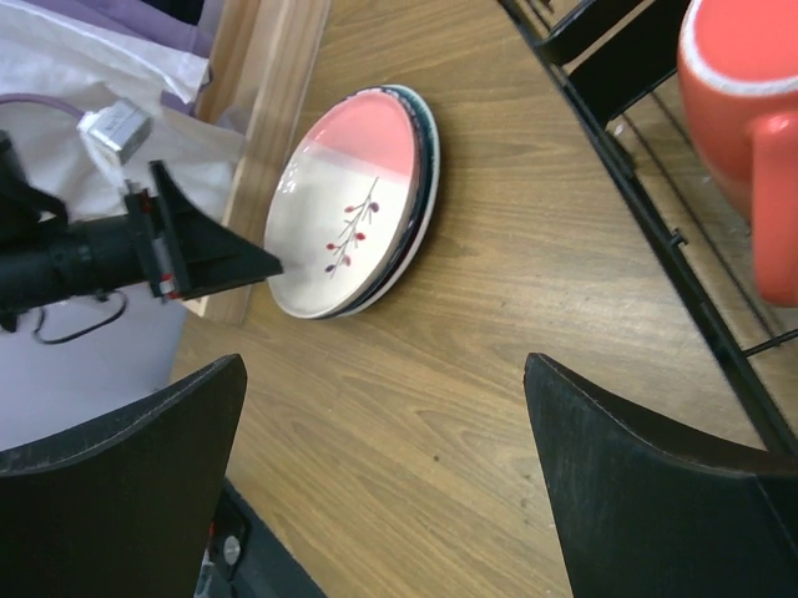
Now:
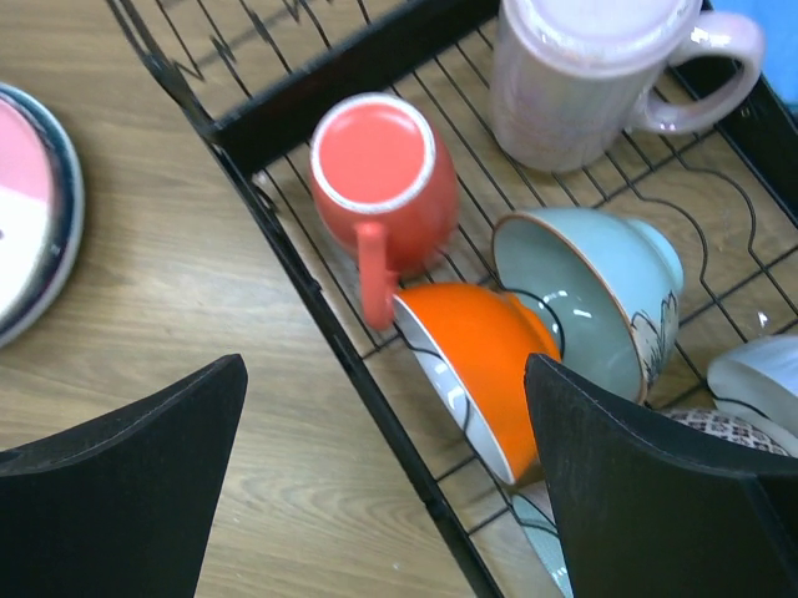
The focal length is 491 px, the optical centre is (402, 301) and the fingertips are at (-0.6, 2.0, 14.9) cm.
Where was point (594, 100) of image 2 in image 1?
out of view
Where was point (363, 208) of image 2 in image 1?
[763, 89]
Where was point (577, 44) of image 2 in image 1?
out of view
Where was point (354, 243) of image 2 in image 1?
[748, 164]
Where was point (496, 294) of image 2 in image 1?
out of view
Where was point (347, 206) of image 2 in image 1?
[737, 91]
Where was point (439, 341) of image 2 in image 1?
out of view
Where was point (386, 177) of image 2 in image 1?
out of view
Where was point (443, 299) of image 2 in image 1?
out of view
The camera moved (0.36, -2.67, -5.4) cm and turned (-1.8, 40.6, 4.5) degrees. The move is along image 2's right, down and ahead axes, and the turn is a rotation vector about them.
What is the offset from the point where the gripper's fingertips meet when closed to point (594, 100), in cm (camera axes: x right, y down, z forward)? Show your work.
Match in image 1: out of view, so can't triangulate
Estimated depth ≈ 22.6 cm
Right of the camera ≈ 8.9 cm
Down from the camera ≈ -9.4 cm
Offset = (right, down, depth) − fingertips = (8.9, -9.4, 22.6) − (-0.6, 2.0, 14.9) = (9.5, -11.4, 7.7) cm
Between the fingers? no
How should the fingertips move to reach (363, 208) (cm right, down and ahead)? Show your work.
Match in image 1: (763, 89)
Lens distortion: small
With the camera's turn undone = (763, 89) rotated by (1.8, -40.6, -4.5) degrees = (353, 101)
Shift in y = 101 − 208 = -107 px
Pixels from centre = 101 − 301 = -200 px
Depth = (focal length × move down − pixels from centre × move ahead) / shift = (491 × (-2.67) − (-200) × (-5.4)) / (-107) = (-1310.97 − 1080) / (-107) = -2390.97 / (-107) = 22.3 cm
Right of the camera = (x − centre x) × depth / focal length = (363 − 402) × 22.3 / 491 = -1.8 cm
Down from the camera = (y − centre y) × depth / focal length = (208 − 301) × 22.3 / 491 = -4.2 cm
Offset = (right, down, depth) − fingertips = (-1.8, -4.2, 22.3) − (-0.6, 2.0, 14.9) = (-1.2, -6.2, 7.4) cm
Between the fingers? no
